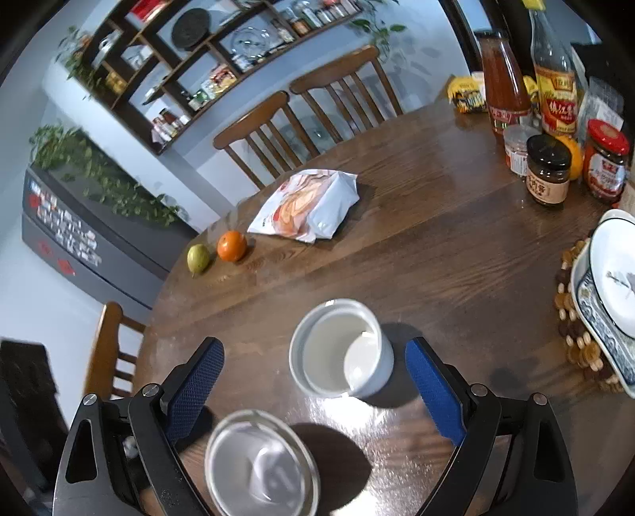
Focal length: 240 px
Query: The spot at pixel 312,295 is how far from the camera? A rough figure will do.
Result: 32 centimeters
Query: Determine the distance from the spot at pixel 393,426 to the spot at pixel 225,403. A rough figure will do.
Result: 23 centimeters
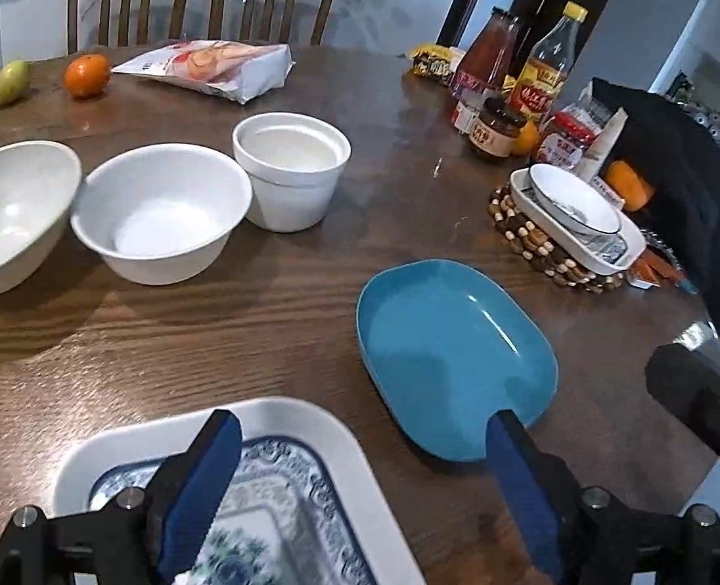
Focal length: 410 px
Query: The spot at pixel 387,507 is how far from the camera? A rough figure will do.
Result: 17 centimeters
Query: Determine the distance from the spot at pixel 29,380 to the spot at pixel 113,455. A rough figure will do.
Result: 8 centimeters
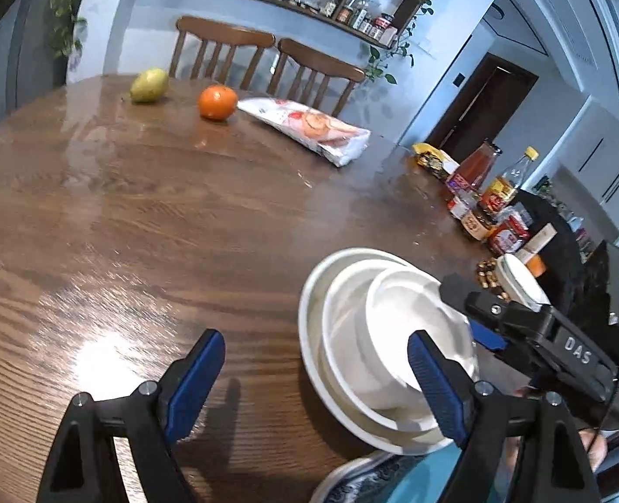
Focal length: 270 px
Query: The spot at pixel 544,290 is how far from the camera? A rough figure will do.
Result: 49 centimeters
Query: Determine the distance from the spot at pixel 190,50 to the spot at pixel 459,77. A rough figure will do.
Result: 324 centimeters
